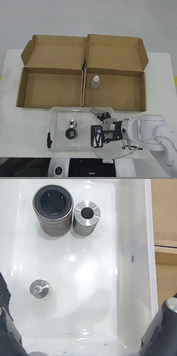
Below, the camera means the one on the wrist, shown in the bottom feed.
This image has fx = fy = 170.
Looking at the picture, what's the actual width of the small round stud seen at 39,289 in inches?
1.0
Need depth of the small round stud seen at 39,289 from the camera. Measure in inches.
8.3
